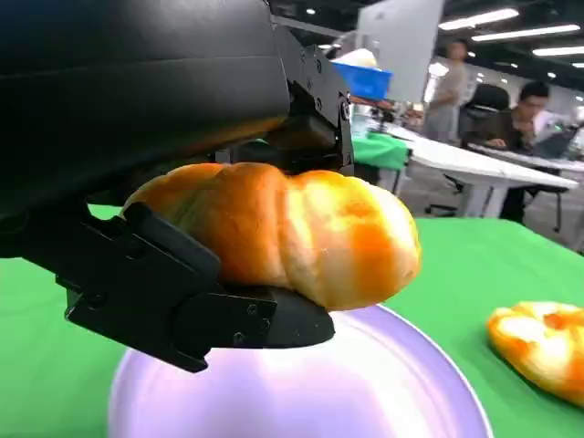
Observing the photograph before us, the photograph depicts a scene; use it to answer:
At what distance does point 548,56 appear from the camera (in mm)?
4700

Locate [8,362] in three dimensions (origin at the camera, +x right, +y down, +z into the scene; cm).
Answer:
(-17.1, 8.5, 21.1)

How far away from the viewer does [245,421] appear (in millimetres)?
193

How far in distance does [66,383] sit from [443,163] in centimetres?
101.7

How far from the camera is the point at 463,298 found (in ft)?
1.222

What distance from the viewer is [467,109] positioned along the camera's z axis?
9.718ft

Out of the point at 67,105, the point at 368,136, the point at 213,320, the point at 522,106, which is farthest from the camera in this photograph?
the point at 522,106

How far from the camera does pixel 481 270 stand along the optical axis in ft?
1.479

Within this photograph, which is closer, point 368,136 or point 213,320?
point 213,320

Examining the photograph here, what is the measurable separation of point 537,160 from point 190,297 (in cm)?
265.1

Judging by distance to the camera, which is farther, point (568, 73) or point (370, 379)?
point (568, 73)

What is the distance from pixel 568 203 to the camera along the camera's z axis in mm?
3601

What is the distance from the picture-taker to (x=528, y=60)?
15.716ft

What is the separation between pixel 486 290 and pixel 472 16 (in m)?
5.458

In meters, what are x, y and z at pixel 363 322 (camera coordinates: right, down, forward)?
(0.050, 0.078, 0.272)

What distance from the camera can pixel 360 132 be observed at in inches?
36.46

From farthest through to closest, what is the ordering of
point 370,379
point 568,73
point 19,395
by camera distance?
point 568,73 → point 370,379 → point 19,395

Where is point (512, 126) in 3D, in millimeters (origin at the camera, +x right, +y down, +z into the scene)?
(1587, -696, 2624)

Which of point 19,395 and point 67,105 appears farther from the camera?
point 19,395

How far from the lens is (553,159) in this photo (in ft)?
7.434

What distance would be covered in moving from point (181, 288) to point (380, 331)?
0.694 feet

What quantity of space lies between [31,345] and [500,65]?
6.011 metres

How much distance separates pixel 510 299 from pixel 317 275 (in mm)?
366
